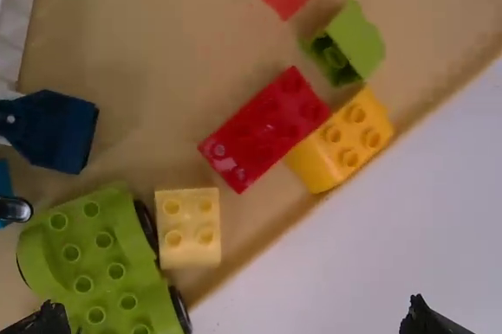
Query: As seen in the frame, on which horizontal side of the green block at 87,258 are the fingertips?
Result: right
Query: which way should the gripper go, right or left, to line up with the dark blue block at 48,125?
Result: left
Query: Given the orange-yellow block at 358,131, is the green block at 87,258 down or up from it in the picture?
Result: down
Query: The orange-yellow block at 358,131 doesn't move. Which way, right or left, does the green block at 87,258 need to travel in the image to reach it?
Result: right
Query: Seen from the wrist camera, is moving the dark blue block at 48,125 toward the red block at 287,111 a move to the right or to the left?
Result: right
Query: Determine whether the green block at 87,258 is down or up from the red block at 287,111 in the image.
Result: down
Query: would the gripper's fingertips end up short of the red block at 287,111 after going 46 mm forward? (yes/no)
Result: Yes
